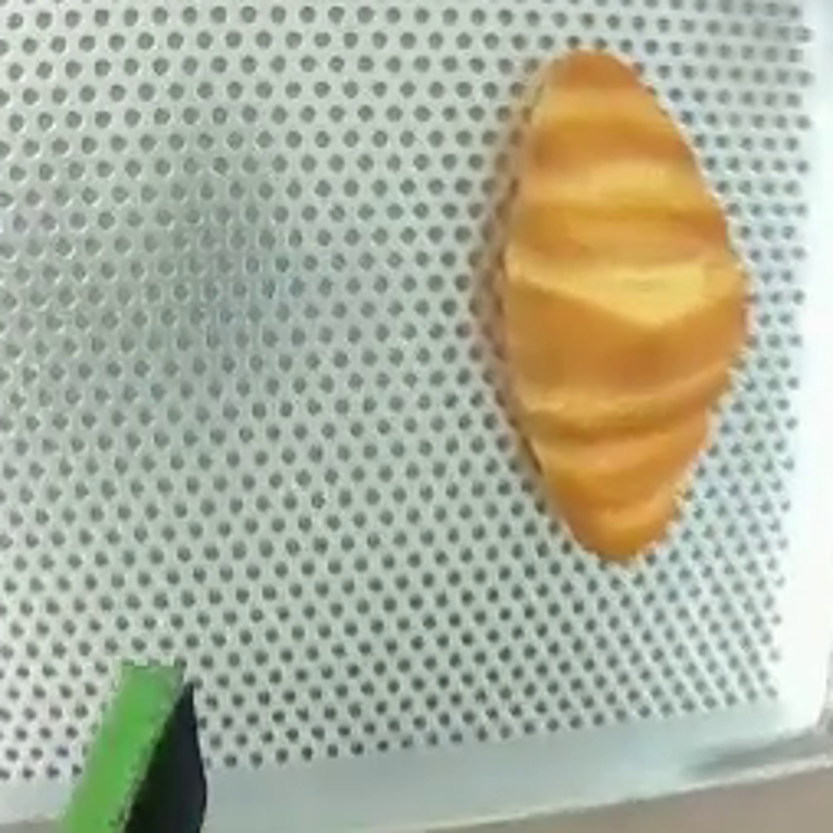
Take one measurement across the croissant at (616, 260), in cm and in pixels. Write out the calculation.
Physical size ≈ 14.3 cm
Edge pixels: (616, 57), (616, 562)
Size in the image = 562 - 57 = 505 px
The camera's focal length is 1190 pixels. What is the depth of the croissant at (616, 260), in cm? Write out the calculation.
Depth = focal length · physical size / size in the image = 1190 · 14.3 / 505 = 33.7 cm
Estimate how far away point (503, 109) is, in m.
0.339
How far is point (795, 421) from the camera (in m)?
0.384
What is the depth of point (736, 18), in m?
0.351
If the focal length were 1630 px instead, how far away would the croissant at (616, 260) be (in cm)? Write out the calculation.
Depth = focal length · physical size / size in the image = 1630 · 14.3 / 505 = 46.2 cm
